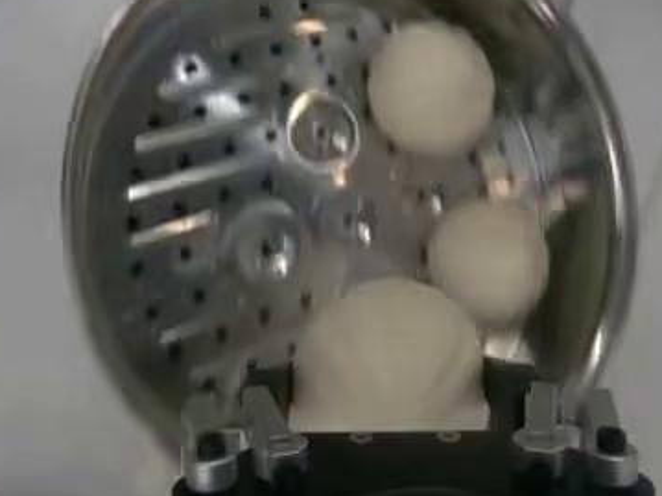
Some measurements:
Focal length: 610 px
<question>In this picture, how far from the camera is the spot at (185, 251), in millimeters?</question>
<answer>approximately 318 mm</answer>
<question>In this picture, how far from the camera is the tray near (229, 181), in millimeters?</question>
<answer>approximately 328 mm</answer>
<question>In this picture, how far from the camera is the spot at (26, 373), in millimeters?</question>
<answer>approximately 427 mm</answer>
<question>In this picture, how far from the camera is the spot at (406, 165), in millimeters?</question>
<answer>approximately 365 mm</answer>
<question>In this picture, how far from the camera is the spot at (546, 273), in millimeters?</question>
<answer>approximately 357 mm</answer>
